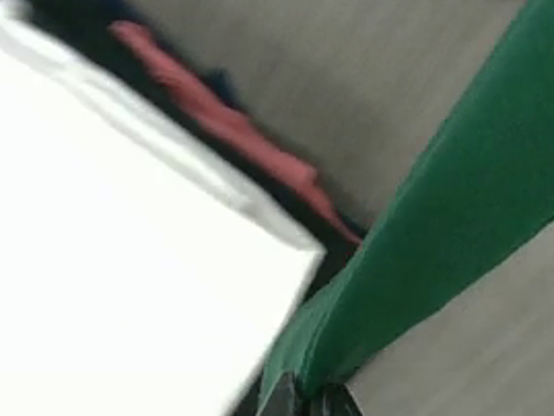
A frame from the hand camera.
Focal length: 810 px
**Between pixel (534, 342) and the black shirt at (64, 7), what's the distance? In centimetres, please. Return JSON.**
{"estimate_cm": 27.5}

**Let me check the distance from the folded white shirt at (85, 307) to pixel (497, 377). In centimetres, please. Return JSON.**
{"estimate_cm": 20.4}

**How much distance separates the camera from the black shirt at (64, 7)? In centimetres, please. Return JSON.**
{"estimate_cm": 40.6}

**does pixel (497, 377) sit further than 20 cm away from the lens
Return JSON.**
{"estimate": true}

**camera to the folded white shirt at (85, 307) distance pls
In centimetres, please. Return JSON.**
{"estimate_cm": 40.1}

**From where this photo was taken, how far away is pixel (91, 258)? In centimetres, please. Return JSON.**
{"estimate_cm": 37.9}

